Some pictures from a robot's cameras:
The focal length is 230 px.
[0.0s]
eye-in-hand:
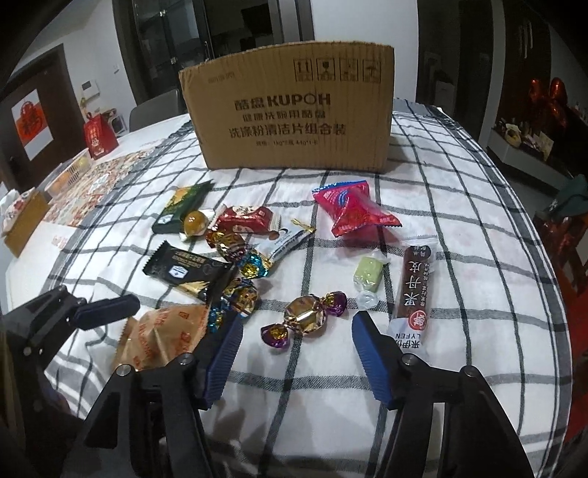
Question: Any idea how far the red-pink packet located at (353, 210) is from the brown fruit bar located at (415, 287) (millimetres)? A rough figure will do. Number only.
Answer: 76

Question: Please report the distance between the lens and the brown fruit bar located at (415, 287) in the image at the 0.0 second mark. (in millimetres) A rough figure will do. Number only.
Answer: 135

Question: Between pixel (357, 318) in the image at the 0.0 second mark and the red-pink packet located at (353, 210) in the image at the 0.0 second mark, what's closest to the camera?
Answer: pixel (357, 318) in the image at the 0.0 second mark

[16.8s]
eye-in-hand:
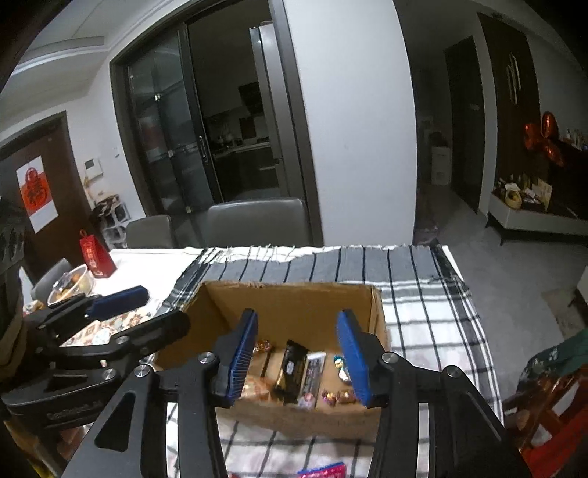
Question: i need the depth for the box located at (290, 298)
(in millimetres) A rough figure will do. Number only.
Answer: 277

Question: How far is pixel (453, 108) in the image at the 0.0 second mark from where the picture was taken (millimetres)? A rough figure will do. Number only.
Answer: 2179

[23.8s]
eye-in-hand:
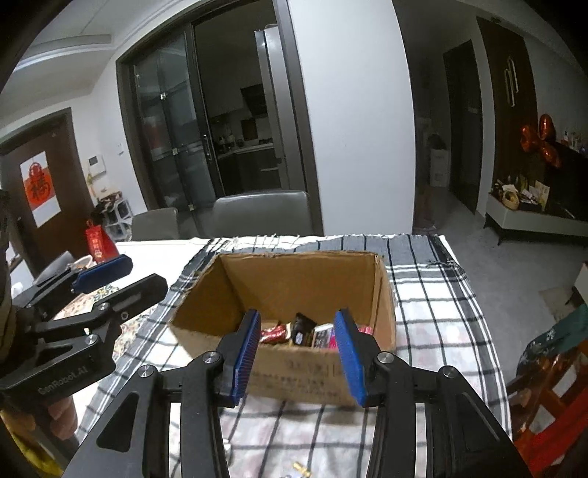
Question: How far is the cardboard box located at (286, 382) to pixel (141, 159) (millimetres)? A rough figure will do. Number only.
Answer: 2162

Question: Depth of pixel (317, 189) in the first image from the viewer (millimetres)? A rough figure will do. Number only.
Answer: 218

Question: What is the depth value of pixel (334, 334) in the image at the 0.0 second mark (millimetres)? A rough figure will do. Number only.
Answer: 139

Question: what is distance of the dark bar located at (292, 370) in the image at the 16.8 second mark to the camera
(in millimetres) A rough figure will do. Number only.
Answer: 299

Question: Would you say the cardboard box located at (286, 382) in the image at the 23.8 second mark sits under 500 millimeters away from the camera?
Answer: yes

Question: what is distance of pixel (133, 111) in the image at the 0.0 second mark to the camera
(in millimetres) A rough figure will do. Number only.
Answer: 701

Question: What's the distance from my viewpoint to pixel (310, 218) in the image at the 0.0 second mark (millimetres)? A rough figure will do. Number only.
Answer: 206

